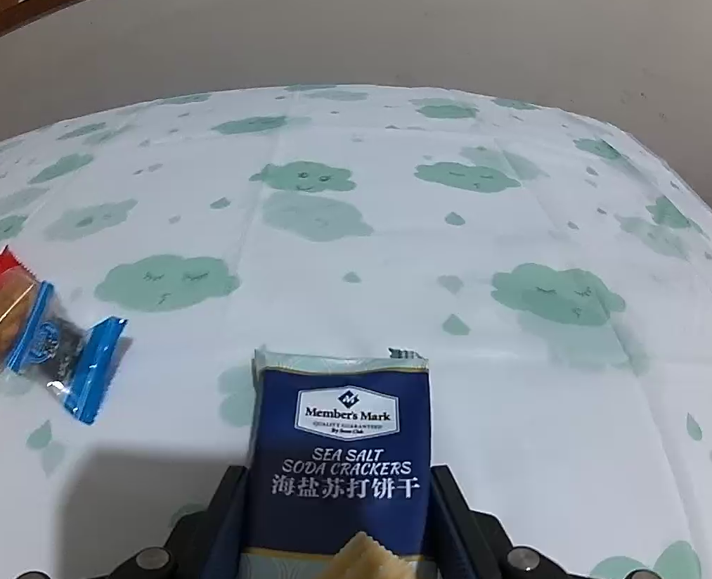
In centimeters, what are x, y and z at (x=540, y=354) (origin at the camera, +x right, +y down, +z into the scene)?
(7.4, 2.4, 16.2)

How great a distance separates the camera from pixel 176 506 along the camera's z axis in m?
0.110

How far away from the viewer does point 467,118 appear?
0.384m

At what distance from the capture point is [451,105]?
414 mm

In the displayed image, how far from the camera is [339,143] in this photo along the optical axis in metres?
0.314

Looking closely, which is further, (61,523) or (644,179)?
(644,179)

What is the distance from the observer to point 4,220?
25.3 centimetres

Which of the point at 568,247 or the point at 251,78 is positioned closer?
the point at 568,247

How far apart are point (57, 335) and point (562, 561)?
0.192 m

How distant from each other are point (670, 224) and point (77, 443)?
38.6cm

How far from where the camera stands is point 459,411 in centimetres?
14.1

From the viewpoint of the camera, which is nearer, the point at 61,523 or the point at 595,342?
the point at 61,523

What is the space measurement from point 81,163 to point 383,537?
379mm

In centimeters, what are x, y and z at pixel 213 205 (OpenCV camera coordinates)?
(-8.3, -5.2, 24.3)

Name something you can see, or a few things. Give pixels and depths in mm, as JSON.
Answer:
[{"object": "table", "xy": [486, 241], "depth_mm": 220}, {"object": "cracker pack", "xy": [341, 473], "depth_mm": 103}]

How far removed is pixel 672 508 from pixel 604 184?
0.264 m

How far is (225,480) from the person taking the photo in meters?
0.096

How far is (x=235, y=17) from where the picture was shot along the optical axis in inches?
35.72
